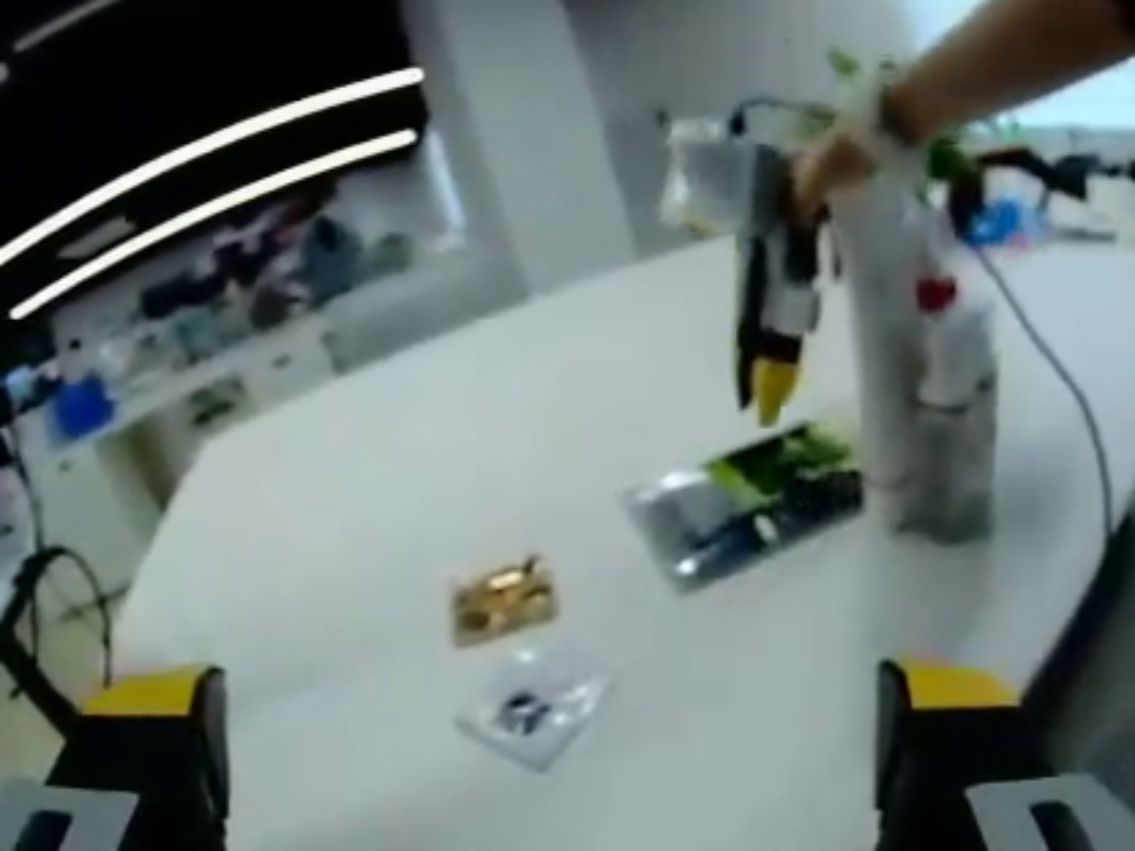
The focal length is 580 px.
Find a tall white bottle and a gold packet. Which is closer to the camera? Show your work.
Tall white bottle: pixel (882, 339), depth ≈ 23.6 cm
Gold packet: pixel (503, 604), depth ≈ 34.0 cm
Compare the depths: 23.6 < 34.0
Closer: tall white bottle
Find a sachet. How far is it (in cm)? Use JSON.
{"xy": [748, 500], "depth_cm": 35.1}
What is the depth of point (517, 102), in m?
2.560
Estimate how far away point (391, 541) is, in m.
0.452
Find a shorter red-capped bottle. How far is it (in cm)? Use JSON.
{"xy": [950, 421], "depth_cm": 22.7}
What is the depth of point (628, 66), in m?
3.018
